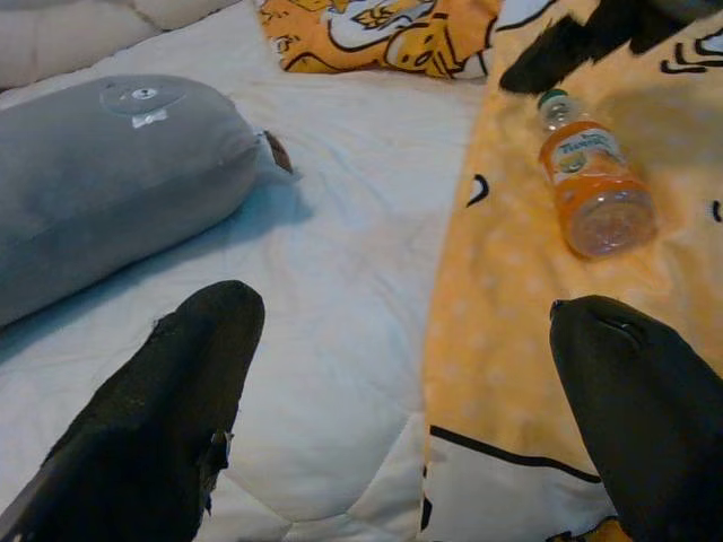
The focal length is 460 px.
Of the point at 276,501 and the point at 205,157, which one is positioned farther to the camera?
the point at 205,157

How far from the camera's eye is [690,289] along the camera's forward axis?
0.925ft

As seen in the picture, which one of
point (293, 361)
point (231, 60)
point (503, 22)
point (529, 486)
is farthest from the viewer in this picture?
point (231, 60)

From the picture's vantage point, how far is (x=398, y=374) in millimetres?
324

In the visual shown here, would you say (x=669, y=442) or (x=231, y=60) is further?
(x=231, y=60)

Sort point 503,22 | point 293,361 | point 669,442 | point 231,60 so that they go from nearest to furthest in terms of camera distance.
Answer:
1. point 669,442
2. point 293,361
3. point 503,22
4. point 231,60

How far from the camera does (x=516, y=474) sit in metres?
0.289

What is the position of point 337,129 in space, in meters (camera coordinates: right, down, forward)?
(-0.033, -0.175, 0.555)

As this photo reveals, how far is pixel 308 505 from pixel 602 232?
0.876 feet

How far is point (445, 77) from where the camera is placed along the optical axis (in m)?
0.565

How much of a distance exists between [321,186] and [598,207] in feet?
0.888

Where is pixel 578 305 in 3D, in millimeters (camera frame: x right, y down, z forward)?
(44, 6, 94)

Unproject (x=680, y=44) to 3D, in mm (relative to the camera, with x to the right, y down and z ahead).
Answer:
(259, -189, 375)

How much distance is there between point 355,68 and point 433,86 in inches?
5.21

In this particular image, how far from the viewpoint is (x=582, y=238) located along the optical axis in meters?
0.306

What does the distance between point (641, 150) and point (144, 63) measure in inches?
37.46

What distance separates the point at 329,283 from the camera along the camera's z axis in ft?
1.251

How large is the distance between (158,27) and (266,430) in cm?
108.5

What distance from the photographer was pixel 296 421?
32.0 centimetres

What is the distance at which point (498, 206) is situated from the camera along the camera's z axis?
1.190 ft

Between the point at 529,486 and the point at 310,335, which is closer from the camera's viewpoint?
the point at 529,486

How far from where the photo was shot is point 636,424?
7.3 cm

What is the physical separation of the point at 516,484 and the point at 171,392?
0.283m
